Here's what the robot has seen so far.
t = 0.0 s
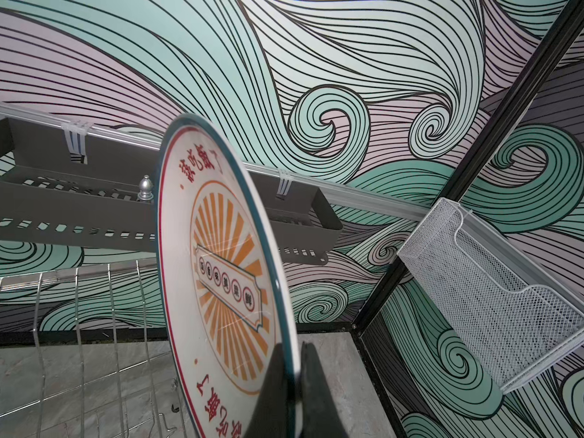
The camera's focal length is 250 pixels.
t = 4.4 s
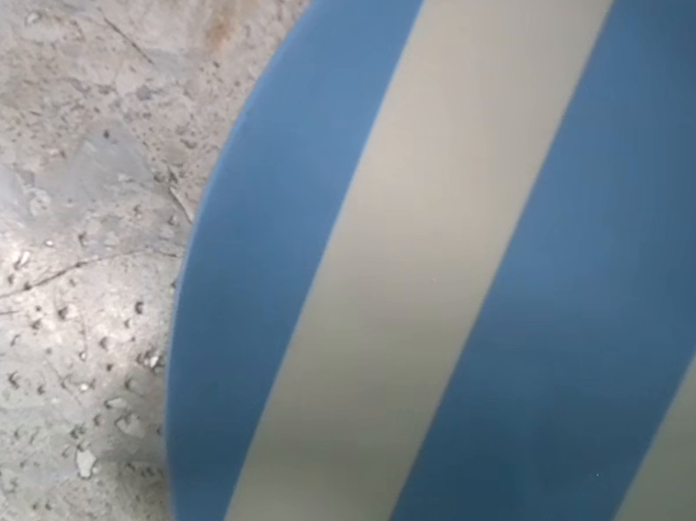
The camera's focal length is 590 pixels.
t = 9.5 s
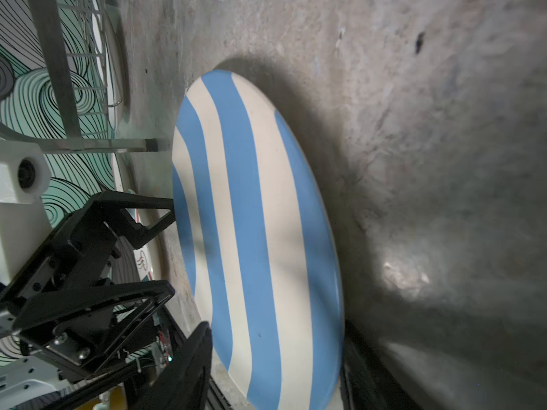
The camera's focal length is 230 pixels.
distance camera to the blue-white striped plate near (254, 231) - 12.0 cm
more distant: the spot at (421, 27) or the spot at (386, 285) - The spot at (386, 285)
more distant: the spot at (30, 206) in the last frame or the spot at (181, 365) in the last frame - The spot at (30, 206) in the last frame
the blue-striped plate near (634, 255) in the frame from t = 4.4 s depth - 11.1 cm
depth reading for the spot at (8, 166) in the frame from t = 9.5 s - 13.7 cm
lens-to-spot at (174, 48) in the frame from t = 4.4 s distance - 10.6 cm
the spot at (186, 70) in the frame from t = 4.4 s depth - 10.7 cm
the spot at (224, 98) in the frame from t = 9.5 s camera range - 11.7 cm
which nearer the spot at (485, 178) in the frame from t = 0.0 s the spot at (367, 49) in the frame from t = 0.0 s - The spot at (367, 49) in the frame from t = 0.0 s
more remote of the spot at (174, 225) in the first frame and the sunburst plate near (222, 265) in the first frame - The spot at (174, 225) in the first frame
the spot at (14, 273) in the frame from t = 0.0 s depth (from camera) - 41.6 cm
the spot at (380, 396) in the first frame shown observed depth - 59.9 cm
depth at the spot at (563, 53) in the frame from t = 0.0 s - 40.7 cm
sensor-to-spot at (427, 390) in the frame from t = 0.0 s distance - 55.7 cm
